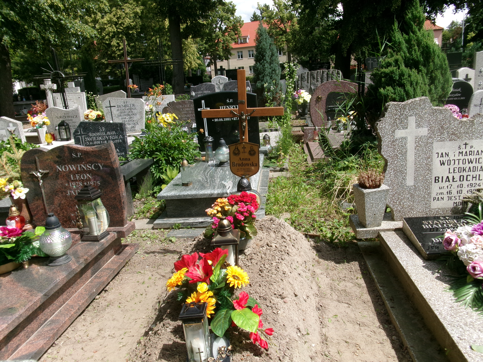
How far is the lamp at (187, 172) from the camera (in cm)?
397.3
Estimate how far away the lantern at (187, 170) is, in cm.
397.3
